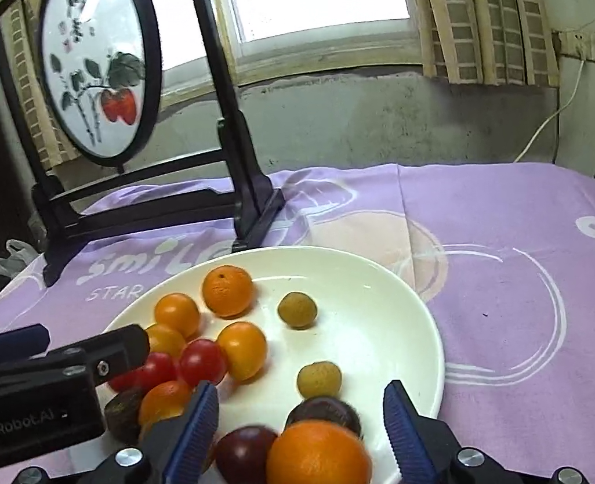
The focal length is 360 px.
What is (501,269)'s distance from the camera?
26.2 cm

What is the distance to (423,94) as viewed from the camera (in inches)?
34.02

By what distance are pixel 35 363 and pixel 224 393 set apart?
16.3cm

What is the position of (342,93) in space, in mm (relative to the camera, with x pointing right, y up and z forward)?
(119, 411, 917)

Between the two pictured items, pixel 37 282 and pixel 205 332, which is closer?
pixel 205 332

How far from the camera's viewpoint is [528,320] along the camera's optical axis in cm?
21.2

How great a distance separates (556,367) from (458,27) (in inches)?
26.61

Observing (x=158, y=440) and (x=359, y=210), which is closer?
(x=158, y=440)

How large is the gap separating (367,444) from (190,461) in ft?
0.395

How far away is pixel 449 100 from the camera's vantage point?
852mm

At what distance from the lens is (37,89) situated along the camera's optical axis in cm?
83.2

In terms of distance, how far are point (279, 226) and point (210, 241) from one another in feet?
0.273

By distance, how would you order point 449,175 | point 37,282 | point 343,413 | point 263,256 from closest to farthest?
point 343,413
point 263,256
point 449,175
point 37,282

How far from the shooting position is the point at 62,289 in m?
0.416

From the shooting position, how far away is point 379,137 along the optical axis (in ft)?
3.149

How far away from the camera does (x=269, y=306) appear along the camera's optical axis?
11.43 inches

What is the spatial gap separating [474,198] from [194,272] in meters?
0.304

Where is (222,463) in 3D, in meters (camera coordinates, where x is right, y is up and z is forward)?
(-0.037, -0.105, 0.144)

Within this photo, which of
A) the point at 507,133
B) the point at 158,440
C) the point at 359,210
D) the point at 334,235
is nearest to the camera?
the point at 158,440

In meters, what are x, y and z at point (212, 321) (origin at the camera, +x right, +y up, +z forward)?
(-0.072, -0.065, 0.290)

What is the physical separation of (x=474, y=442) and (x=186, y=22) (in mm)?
1230

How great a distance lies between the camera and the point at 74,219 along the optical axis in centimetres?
51.5

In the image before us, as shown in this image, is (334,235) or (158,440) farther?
(334,235)
